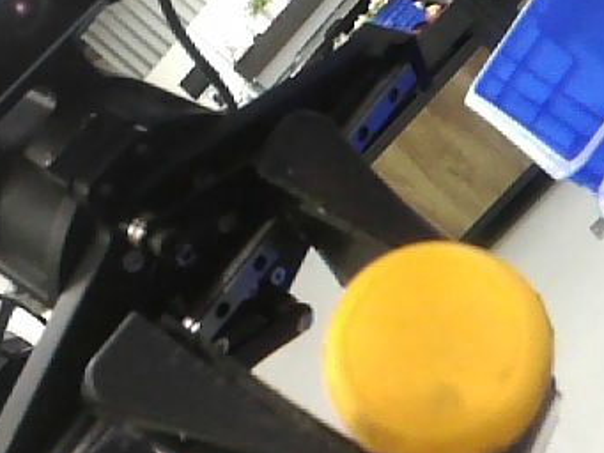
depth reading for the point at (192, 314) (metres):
0.218
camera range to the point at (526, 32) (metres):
0.951
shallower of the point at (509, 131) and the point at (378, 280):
point at (378, 280)
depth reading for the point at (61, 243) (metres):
0.207
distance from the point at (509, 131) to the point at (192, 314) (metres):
0.591
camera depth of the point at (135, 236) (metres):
0.202
